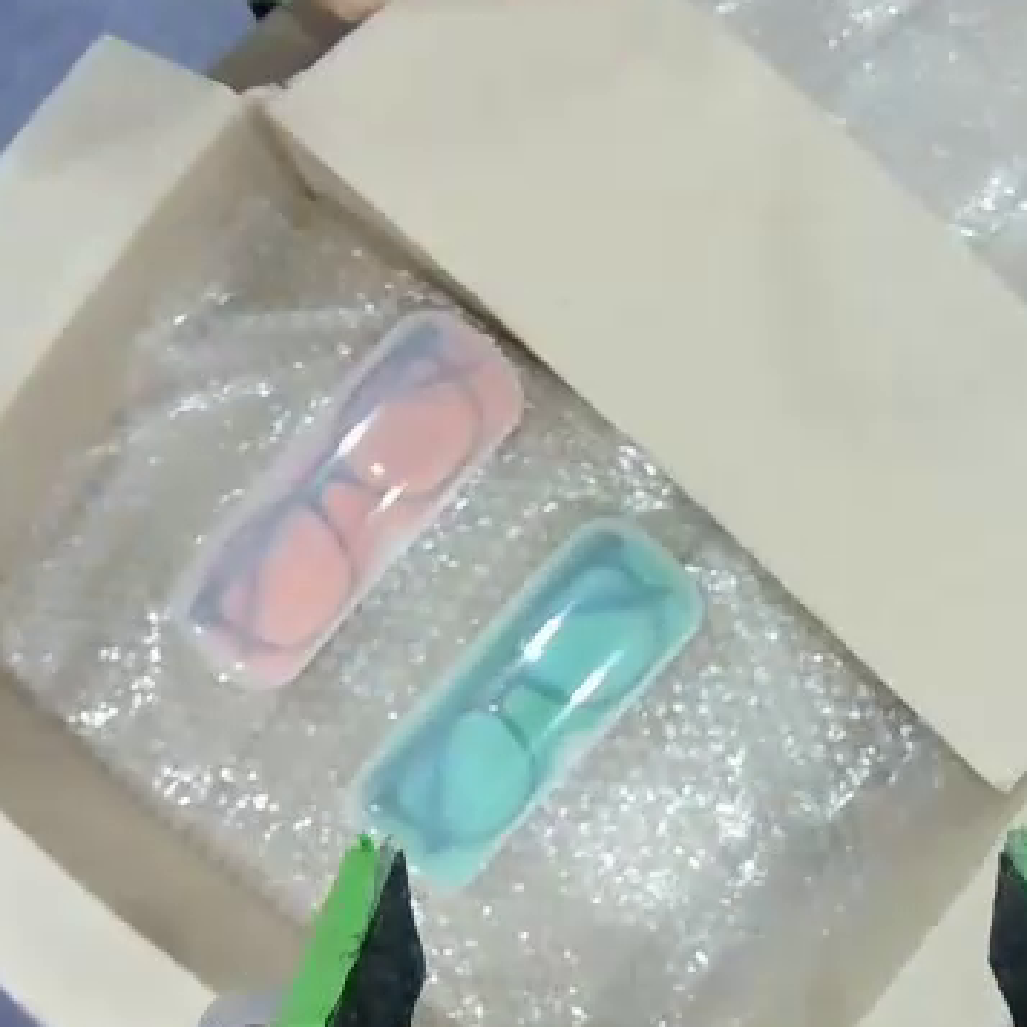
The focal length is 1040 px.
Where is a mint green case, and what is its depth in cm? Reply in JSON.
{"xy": [608, 608], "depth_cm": 40.7}
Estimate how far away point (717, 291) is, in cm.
32.8
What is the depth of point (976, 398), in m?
0.34
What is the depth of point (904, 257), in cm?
33.1
